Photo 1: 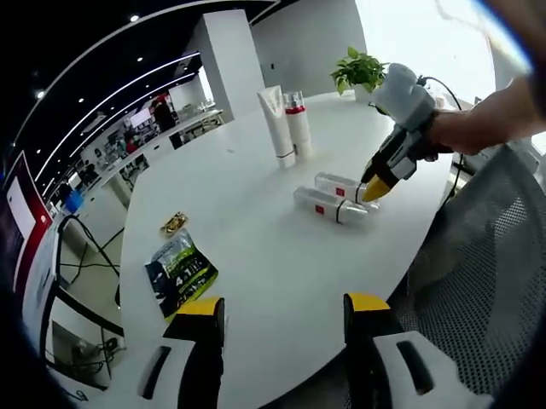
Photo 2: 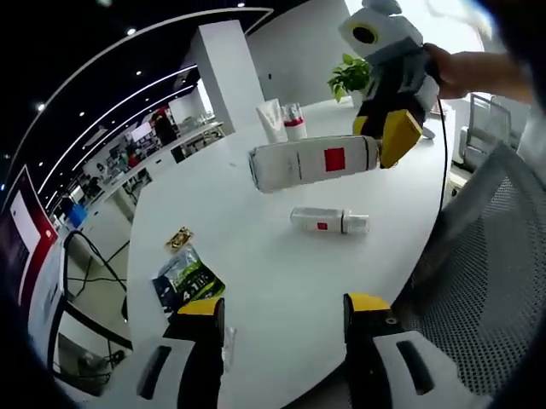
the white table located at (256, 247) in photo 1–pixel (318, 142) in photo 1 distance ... 367 mm
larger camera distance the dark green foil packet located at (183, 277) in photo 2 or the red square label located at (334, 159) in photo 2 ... the dark green foil packet
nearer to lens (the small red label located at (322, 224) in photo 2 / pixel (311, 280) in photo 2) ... pixel (311, 280) in photo 2
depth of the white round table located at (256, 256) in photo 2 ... 269 mm
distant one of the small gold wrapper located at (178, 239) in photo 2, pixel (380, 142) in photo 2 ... the small gold wrapper located at (178, 239) in photo 2
